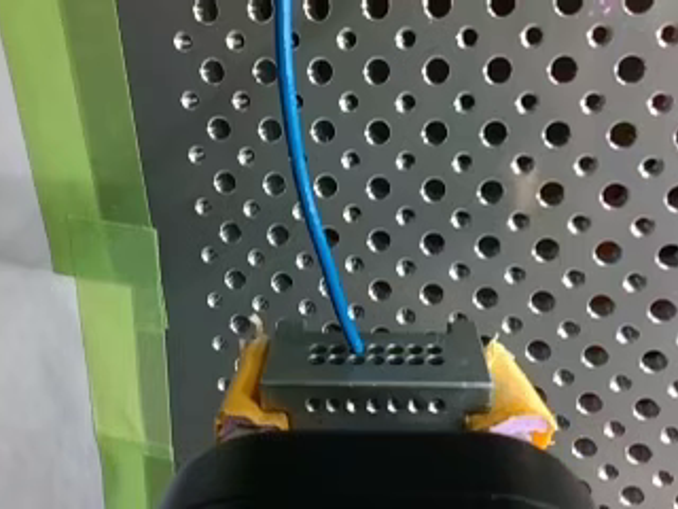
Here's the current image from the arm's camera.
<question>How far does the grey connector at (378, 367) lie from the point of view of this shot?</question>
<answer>Roughly 112 mm from the viewpoint.</answer>
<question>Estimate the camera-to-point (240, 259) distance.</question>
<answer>The depth is 256 mm.</answer>
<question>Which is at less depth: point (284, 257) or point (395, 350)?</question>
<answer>Point (395, 350) is nearer the lens.</answer>
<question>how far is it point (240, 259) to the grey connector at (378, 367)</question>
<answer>Around 153 mm, point to point.</answer>
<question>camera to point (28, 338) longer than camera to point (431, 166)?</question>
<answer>Yes</answer>
